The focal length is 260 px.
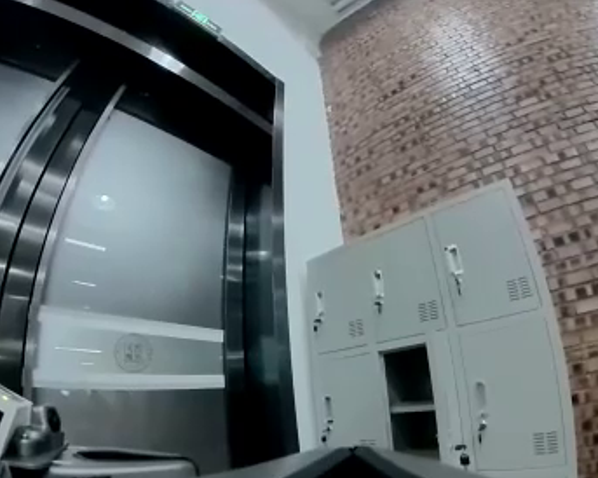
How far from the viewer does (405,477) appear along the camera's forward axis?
2.09 inches

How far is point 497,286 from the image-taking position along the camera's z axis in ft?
2.12

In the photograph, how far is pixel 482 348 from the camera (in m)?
0.60

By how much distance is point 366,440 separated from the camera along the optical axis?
2.443 ft

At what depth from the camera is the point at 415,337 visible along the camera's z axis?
0.78 meters

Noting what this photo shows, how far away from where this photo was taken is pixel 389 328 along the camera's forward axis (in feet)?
2.85
